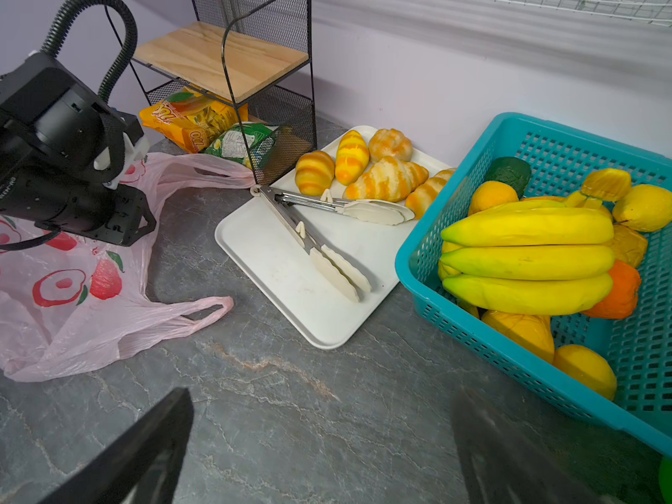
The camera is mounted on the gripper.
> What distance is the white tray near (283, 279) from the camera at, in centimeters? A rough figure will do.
40
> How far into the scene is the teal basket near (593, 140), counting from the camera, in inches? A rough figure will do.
16
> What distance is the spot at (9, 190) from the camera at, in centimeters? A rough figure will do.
21
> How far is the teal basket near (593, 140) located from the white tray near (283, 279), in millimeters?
461
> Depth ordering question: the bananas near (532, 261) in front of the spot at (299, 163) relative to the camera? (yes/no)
Yes
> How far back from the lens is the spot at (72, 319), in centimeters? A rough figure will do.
37
